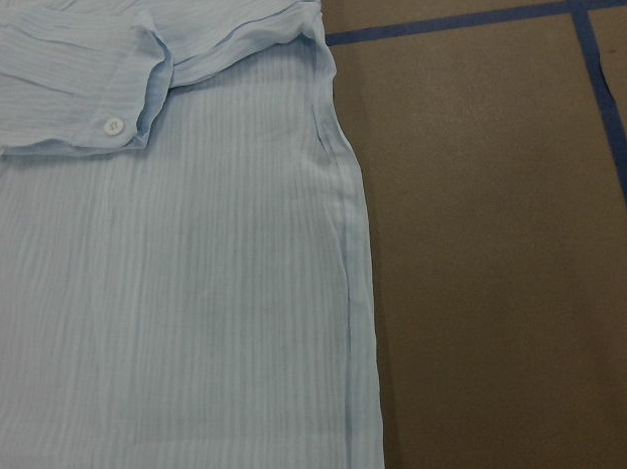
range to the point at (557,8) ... 0.291m
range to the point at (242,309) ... 0.256m
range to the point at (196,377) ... 0.247m
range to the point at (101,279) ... 0.274m
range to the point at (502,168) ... 0.261m
